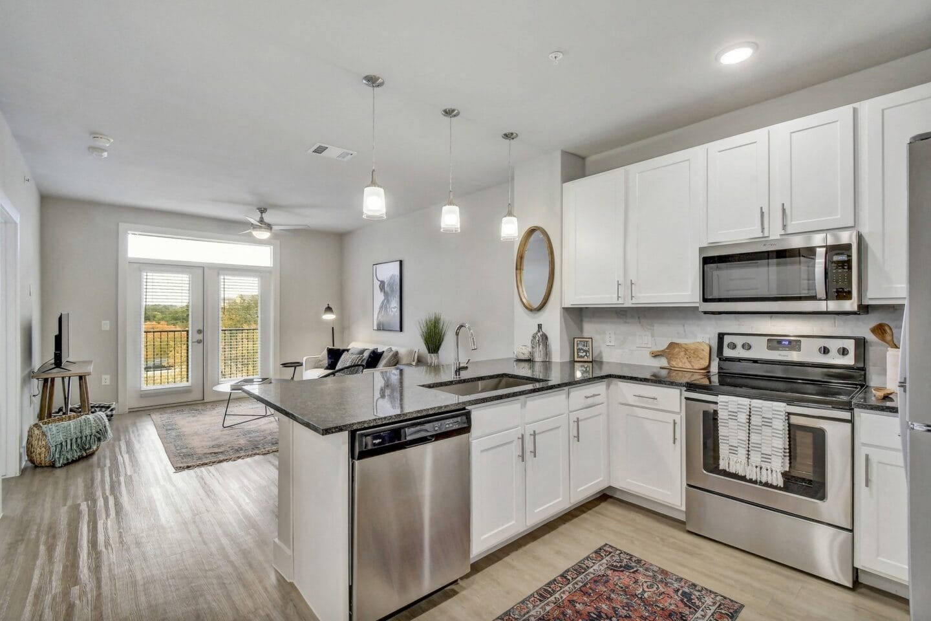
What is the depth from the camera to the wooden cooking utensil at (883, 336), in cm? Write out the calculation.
Opposite edges: (875, 324), (898, 348)
Physical size across the line of sight ~ 16.7 cm
Size in the image = sqrt((898 - 875)**2 + (348 - 324)**2) = 33 px
Focal length ~ 440 px
Depth = focal length * physical size / size in the image = 440 * 16.7 / 33 = 222.7 cm
